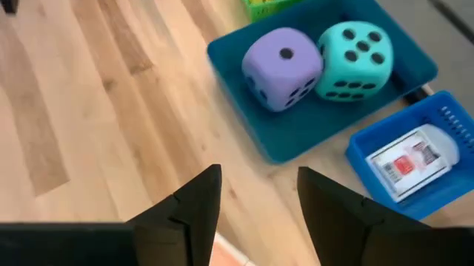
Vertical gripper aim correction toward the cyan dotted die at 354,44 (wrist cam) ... up
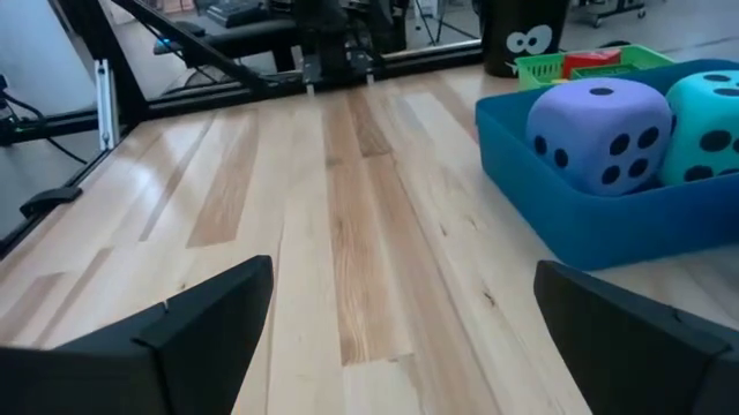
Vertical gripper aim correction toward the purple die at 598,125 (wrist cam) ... up
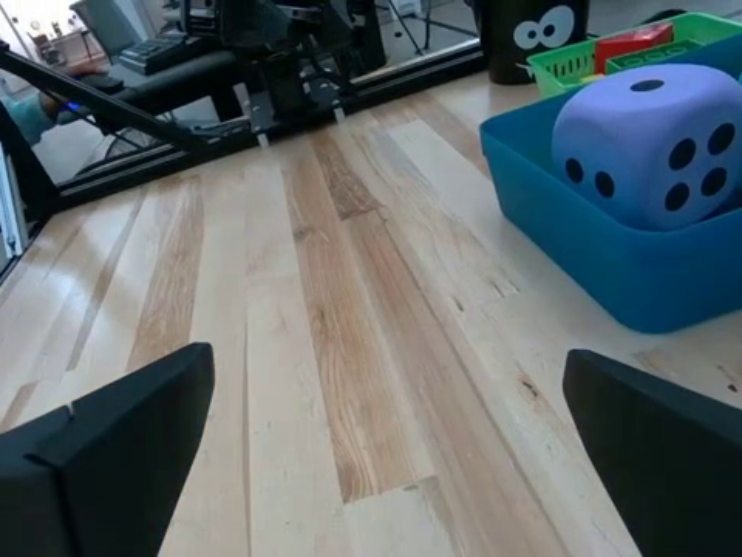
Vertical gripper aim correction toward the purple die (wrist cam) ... up
